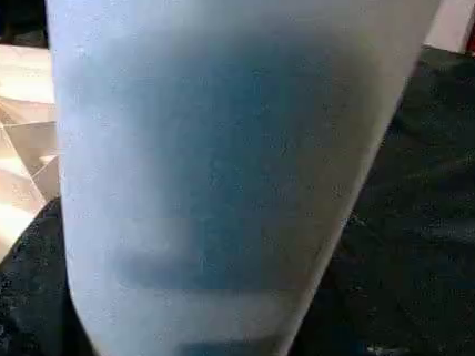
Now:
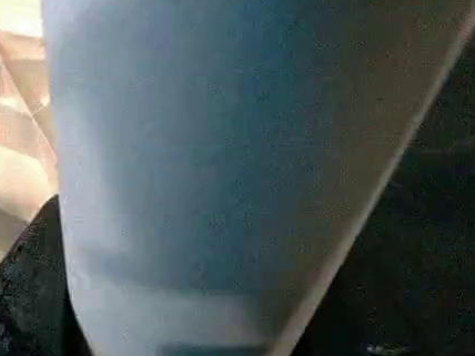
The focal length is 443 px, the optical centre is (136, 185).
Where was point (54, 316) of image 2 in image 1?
on the gripper
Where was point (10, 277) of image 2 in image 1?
on the gripper
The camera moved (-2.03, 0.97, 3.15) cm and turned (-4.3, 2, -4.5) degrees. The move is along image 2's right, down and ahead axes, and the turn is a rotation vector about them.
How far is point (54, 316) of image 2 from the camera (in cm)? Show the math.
In image 1: it moves with the camera, so can't triangulate
Depth by eye: about 6.8 cm
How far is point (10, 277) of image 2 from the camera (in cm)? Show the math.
In image 1: it moves with the camera, so can't triangulate
Depth by eye: about 7.0 cm
